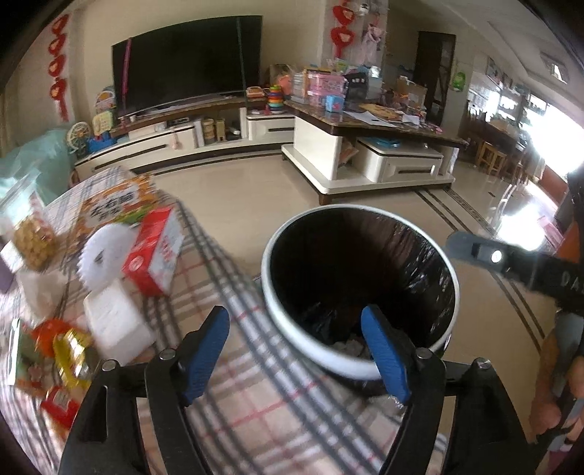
**dist point (226, 369) to point (385, 237)?
(A) 0.24 m (B) 0.41 m**
(A)

**How far is point (126, 288) from me, looking through this camera?
(A) 0.31 m (B) 0.19 m**
(B)

**What's nearer the camera in this picture, point (361, 172) or point (385, 237)?
(A) point (361, 172) (B) point (385, 237)**
(B)

